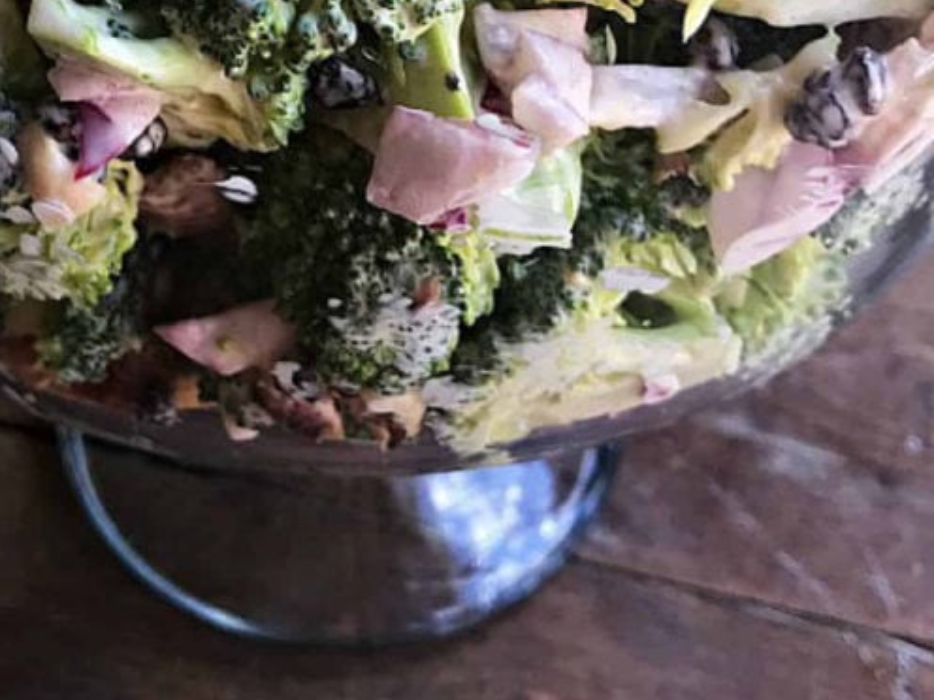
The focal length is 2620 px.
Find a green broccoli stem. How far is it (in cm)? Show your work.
Pixel: (432, 70)
Opposite edges: (426, 111), (445, 14)
Size in pixels = √((445 − 426)² + (111 − 14)²) = 99 px
Physical size ≈ 1.4 cm
Depth = focal length × physical size / size in pixels = 2620 × 1.4 / 99 = 37.1 cm
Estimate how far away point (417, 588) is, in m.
0.516
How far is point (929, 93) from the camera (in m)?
0.394
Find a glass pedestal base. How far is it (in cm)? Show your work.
Pixel: (338, 540)
Opposite edges: (96, 529), (571, 544)
Size in pixels = √((571 − 96)² + (544 − 529)²) = 475 px
Physical size ≈ 9.5 cm
Depth = focal length × physical size / size in pixels = 2620 × 9.5 / 475 = 52.4 cm
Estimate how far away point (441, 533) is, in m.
0.533
